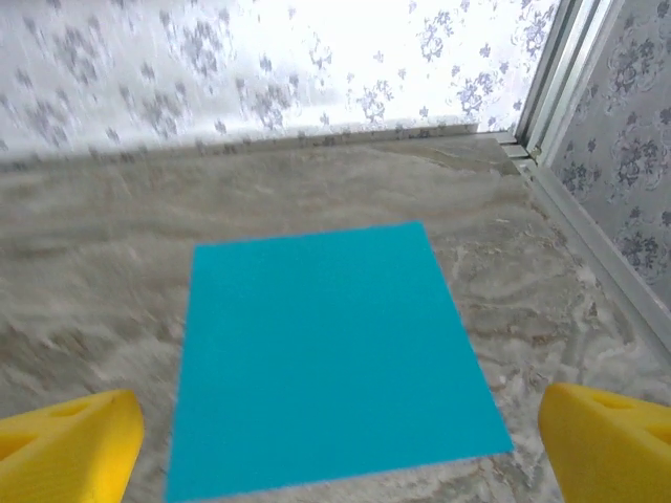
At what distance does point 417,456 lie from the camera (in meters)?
0.23

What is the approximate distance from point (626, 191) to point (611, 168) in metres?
0.03

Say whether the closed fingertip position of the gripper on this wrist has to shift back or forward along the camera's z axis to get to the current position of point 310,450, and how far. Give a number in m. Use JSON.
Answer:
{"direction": "forward", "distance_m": 0.141}

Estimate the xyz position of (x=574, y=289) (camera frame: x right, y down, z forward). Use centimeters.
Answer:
(18.3, 2.9, 31.4)

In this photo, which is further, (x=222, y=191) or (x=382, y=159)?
(x=382, y=159)

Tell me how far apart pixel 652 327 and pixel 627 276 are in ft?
0.19

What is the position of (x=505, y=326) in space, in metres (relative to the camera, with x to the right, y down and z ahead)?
(0.121, 0.053, 0.292)

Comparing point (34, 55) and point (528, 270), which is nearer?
point (528, 270)

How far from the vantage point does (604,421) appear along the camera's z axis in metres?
0.07

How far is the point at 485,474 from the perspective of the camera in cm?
22.6

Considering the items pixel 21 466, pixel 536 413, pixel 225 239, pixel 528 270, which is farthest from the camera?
pixel 225 239

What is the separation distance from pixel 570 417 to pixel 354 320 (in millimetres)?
215

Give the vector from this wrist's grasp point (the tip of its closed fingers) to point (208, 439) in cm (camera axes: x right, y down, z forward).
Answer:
(-7.7, 7.5, 14.5)

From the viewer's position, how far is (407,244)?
0.35m

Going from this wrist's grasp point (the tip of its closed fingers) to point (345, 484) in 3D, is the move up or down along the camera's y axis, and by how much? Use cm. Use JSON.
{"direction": "down", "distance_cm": 9.2}

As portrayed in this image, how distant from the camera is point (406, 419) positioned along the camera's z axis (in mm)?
246

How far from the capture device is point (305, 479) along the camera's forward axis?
224mm

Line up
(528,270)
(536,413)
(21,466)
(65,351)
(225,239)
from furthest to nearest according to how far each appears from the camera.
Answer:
(225,239) → (528,270) → (65,351) → (536,413) → (21,466)

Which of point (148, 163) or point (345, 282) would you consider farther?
point (148, 163)

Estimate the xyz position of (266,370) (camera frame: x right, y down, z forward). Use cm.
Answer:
(-4.6, 7.8, 26.8)

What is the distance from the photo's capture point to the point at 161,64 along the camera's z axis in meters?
0.39

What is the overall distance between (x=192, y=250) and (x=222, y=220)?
42mm

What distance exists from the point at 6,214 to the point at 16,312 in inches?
5.05

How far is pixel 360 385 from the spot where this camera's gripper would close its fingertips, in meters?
0.18

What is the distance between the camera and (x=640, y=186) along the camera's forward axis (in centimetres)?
37.7

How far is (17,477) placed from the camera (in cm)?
6.1
